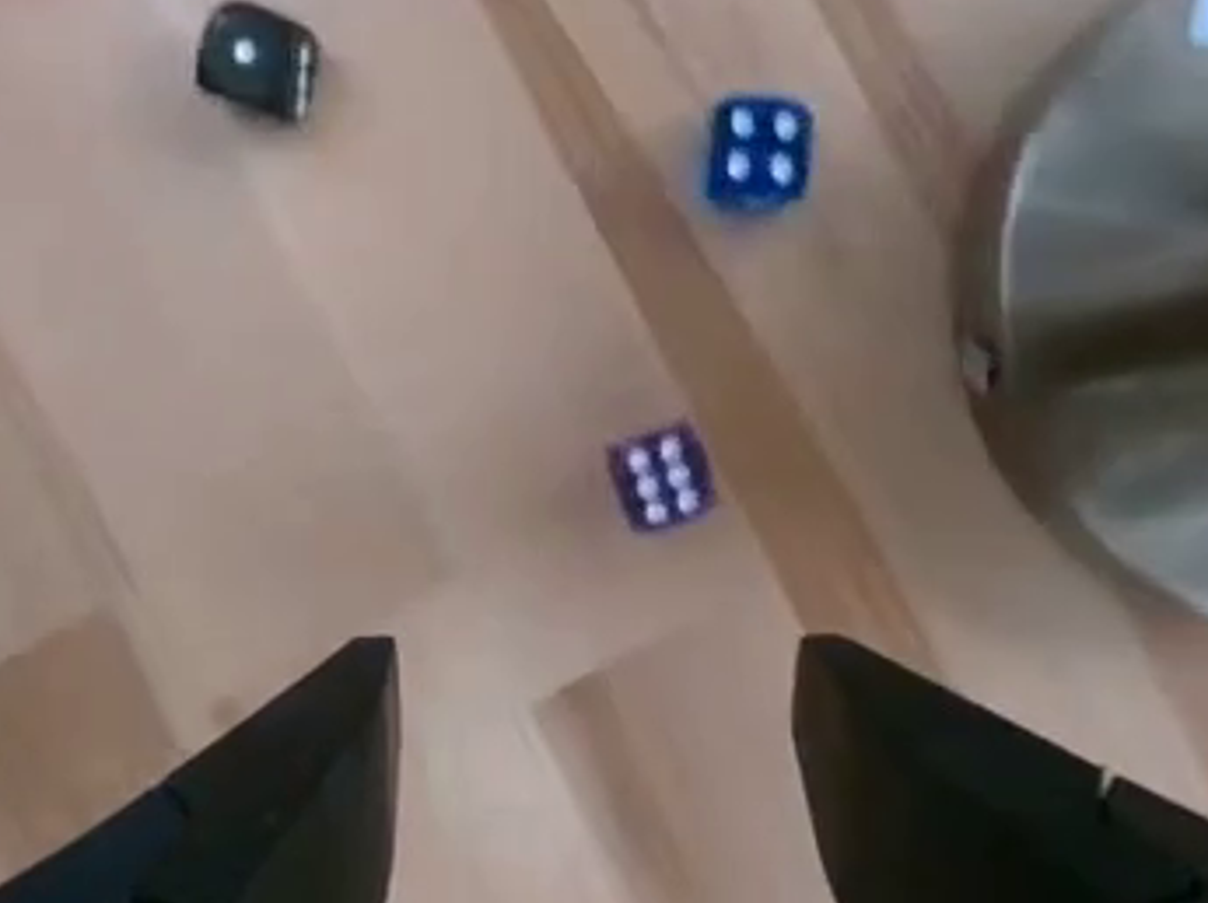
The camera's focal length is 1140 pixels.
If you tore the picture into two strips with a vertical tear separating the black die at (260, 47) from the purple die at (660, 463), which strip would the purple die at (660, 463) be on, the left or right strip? right
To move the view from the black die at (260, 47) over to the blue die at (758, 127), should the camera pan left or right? right
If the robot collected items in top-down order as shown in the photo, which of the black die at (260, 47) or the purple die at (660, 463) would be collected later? the purple die
